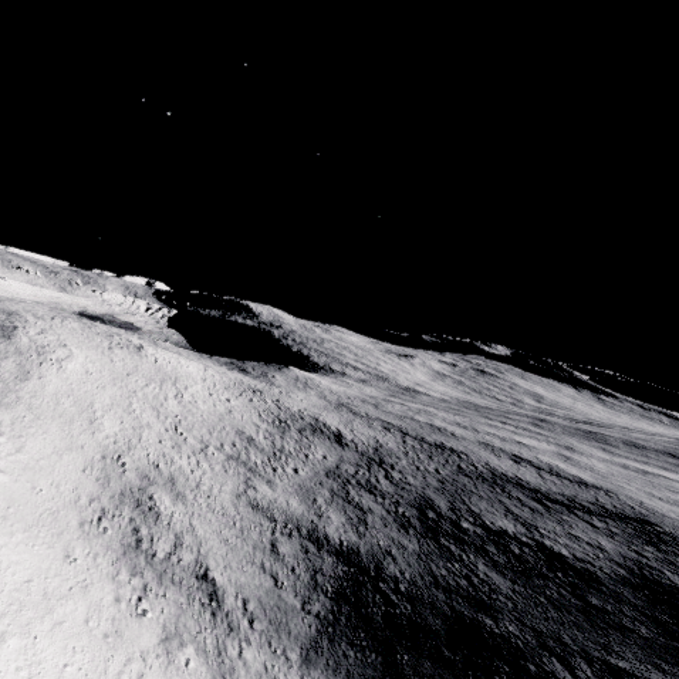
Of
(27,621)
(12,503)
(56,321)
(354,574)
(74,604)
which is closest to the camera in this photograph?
(27,621)

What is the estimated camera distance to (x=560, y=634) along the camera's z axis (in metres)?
40.9

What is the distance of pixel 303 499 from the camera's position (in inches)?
2082

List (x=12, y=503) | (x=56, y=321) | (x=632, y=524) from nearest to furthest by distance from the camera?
(x=12, y=503)
(x=56, y=321)
(x=632, y=524)

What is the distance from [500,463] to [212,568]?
59.4 meters

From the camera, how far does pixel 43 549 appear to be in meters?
30.2

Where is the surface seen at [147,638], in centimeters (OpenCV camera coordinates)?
(-1208, 1840, 2873)

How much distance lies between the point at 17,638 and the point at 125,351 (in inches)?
1903

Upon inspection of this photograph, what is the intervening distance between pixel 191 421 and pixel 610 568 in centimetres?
4982

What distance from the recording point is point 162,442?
50963mm

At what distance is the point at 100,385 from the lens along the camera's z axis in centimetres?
5312

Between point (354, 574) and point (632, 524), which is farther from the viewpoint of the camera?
point (632, 524)

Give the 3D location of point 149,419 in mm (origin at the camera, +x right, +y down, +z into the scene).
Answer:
(-23108, 9623, 53821)

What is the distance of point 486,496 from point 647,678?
2951 cm

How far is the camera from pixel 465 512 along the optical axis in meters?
60.4

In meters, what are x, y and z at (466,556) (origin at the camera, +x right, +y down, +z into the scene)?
(12.64, 22.03, 50.29)

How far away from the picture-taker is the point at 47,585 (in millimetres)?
27797

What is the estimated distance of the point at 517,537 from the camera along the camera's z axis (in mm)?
56536

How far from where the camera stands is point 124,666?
25655 mm

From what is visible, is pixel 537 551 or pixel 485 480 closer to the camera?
pixel 537 551

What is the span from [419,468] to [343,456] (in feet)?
40.1

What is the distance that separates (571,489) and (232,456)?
5462 cm

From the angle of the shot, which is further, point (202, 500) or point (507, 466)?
point (507, 466)
